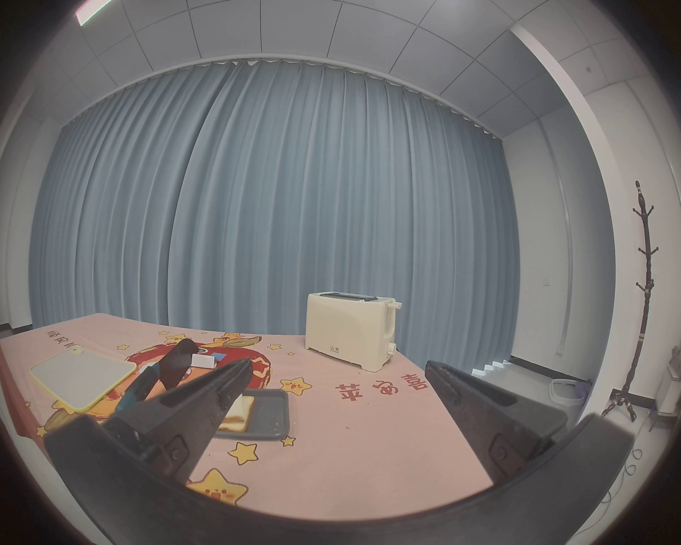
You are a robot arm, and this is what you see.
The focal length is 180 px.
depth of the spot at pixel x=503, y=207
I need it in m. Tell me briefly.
From where the picture was taken, the spot at pixel x=503, y=207 is about 1.432 m away.

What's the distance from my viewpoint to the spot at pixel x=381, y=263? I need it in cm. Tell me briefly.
The distance from the camera to the spot at pixel x=381, y=263 is 116.1 cm.

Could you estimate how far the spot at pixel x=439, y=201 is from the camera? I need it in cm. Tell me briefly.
The depth of the spot at pixel x=439, y=201 is 125.3 cm.

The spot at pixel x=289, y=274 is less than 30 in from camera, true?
No.

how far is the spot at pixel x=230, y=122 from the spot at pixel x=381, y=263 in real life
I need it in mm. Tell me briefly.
The distance from the spot at pixel x=381, y=263 to the spot at pixel x=230, y=122 is 1416 mm.

